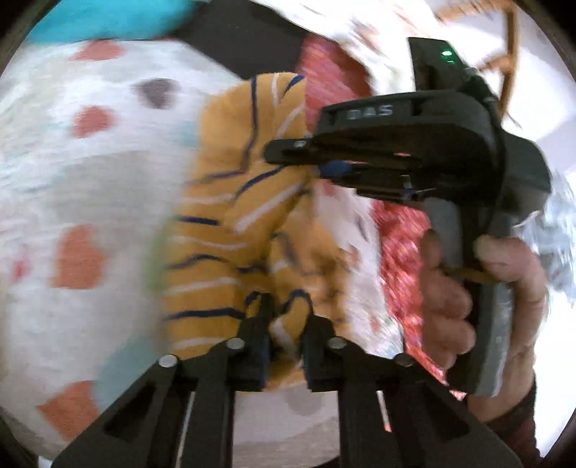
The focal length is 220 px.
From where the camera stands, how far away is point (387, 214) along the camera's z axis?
689 mm

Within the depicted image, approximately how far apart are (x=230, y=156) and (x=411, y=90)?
427 mm

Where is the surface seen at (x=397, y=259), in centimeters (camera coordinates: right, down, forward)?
(35.7, 5.6, 64.5)

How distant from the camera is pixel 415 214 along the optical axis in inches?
27.01

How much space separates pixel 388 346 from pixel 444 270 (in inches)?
20.87

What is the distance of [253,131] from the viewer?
15.0 centimetres

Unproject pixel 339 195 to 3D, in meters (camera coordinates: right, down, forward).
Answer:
(0.135, -0.116, 0.541)

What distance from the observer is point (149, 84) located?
228mm

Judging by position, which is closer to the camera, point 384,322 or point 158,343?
point 158,343

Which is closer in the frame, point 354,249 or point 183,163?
point 183,163

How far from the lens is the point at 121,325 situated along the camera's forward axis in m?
0.14

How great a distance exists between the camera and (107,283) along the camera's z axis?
14.4 cm

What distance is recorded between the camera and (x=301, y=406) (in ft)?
0.81

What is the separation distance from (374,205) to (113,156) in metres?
0.74

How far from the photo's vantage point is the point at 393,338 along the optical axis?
0.53 meters

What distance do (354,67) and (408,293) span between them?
2.060 feet

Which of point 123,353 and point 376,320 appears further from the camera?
point 376,320

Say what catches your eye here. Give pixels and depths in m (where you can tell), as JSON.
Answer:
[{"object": "red-and-white patterned fabric", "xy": [400, 230], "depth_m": 0.655}, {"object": "turquoise cloth", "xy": [107, 18]}, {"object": "mustard-yellow garment", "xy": [237, 223]}, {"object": "white quilted blanket", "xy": [83, 179]}]
